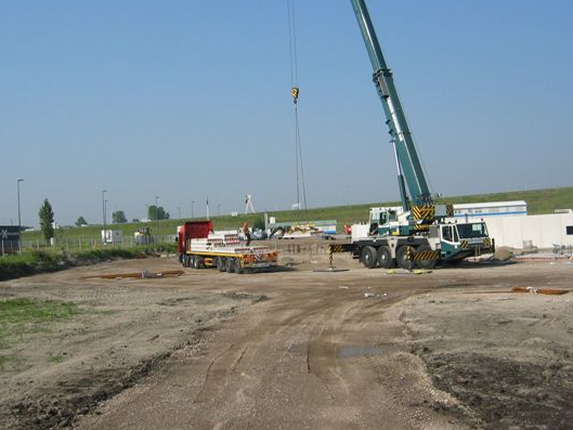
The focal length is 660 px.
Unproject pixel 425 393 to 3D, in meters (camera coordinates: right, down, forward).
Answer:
(1.92, 2.47, 9.21)

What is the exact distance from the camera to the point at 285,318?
17.8 meters

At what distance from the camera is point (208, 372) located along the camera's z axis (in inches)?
438

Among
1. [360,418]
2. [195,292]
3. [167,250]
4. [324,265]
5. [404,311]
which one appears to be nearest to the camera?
[360,418]

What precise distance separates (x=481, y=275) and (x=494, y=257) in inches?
430

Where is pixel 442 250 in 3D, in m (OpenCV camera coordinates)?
(8.17, 1.87, 34.74)

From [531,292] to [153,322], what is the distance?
12.2 meters

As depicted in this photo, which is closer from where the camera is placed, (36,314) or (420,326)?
(420,326)

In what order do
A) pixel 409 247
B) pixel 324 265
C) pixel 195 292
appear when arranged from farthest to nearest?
pixel 324 265, pixel 409 247, pixel 195 292

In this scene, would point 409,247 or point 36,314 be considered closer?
point 36,314

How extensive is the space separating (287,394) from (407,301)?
12.3 m

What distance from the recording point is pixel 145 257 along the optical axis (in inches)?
2645

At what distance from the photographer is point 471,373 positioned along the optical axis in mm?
10397

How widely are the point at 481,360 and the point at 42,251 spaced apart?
4720cm

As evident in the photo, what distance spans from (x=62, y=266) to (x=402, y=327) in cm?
3988

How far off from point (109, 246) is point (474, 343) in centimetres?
6628

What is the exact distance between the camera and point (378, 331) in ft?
49.8

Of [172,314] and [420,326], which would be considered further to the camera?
[172,314]

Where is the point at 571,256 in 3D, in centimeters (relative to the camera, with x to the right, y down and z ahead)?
(1631, 236, 3800)

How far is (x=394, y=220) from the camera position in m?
38.9

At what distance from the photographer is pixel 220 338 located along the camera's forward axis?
14.8 metres

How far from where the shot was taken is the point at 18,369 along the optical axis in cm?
1157

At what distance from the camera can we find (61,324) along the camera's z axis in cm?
1761
